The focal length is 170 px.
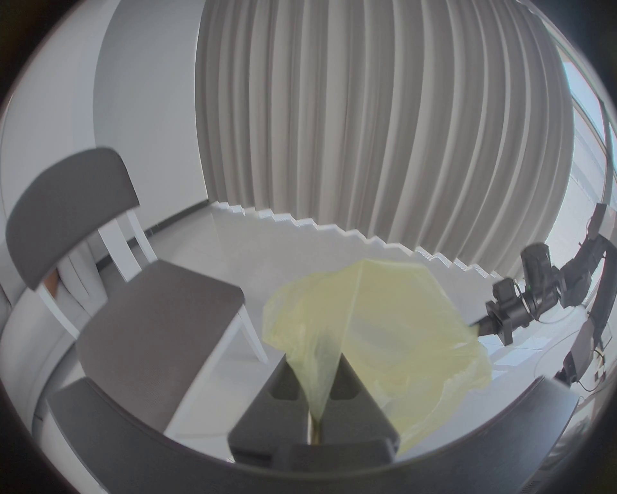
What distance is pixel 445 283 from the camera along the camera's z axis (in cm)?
96.8

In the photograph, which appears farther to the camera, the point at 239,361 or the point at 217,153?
the point at 217,153

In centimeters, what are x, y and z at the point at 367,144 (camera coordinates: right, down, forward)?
(40.0, -70.5, 99.6)

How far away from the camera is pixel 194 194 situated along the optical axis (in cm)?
161.7

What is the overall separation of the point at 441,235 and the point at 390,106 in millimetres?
973

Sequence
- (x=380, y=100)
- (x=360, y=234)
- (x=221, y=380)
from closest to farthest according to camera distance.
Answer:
(x=221, y=380) < (x=380, y=100) < (x=360, y=234)

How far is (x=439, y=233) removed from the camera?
1.064 meters

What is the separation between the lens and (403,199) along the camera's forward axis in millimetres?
1070

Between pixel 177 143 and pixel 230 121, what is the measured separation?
60.6 cm

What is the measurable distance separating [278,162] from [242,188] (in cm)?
49.6

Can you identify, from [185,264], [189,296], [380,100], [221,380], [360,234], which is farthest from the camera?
[360,234]

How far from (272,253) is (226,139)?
4.029 ft

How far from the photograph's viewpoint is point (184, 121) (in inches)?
46.59

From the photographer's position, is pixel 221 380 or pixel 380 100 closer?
pixel 221 380

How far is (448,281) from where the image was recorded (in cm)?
97.9

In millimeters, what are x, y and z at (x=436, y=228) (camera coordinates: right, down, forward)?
(970, -146, 1076)

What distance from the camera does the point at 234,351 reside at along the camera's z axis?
60.7 cm

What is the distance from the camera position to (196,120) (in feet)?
4.243

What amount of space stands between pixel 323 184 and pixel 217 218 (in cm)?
114.1

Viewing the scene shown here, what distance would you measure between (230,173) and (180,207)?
0.666 metres

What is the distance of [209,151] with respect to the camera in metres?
1.490

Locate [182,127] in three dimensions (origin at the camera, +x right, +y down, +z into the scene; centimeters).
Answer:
(-128.5, -121.9, 118.5)
